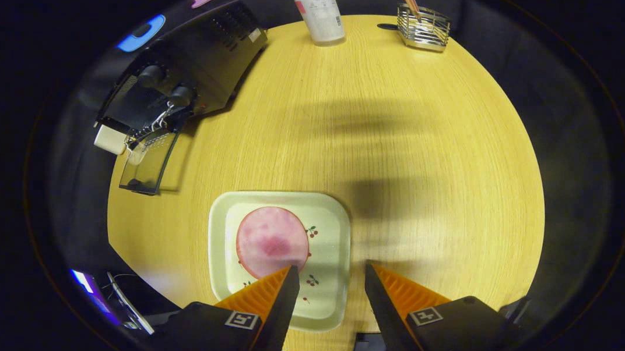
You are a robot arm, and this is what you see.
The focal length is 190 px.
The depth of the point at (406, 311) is 63 millimeters.
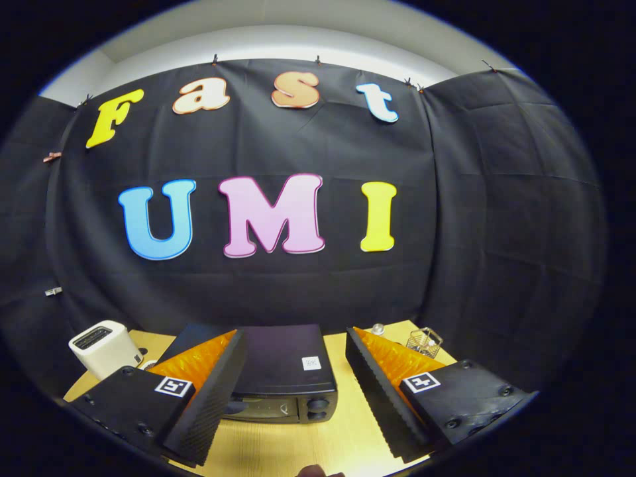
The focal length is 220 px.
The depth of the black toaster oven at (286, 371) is 300 millimeters.
